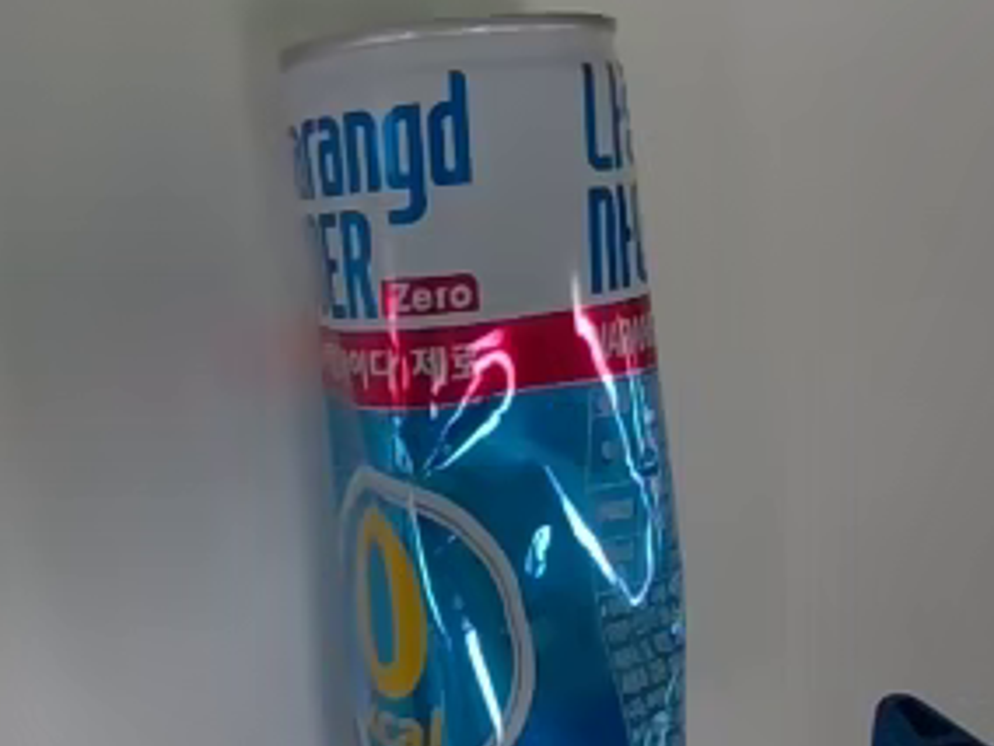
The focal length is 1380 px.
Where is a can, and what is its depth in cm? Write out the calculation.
Location: (516, 628)
Edge pixels: (334, 483), (668, 444)
Span in the image = √((668 - 334)² + (483 - 444)²) = 336 px
Actual span ≈ 5.1 cm
Distance from the camera = focal length × actual span / span in the image = 1380 × 5.1 / 336 = 20.9 cm
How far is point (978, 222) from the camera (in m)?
0.281
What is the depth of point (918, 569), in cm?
28.1
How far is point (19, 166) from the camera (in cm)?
21.7
